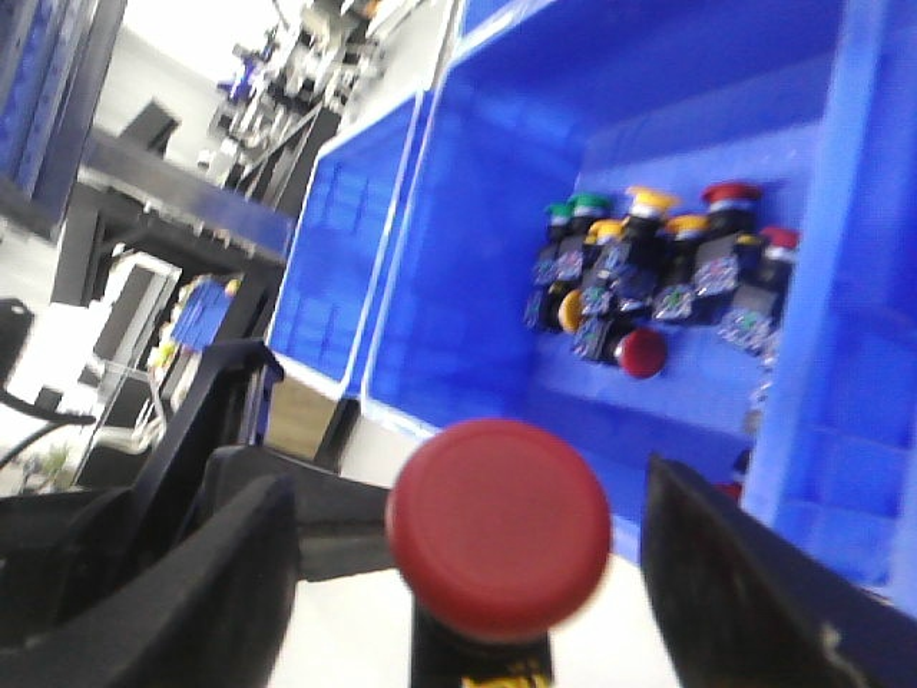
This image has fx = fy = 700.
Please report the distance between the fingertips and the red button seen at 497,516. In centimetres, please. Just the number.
0.4
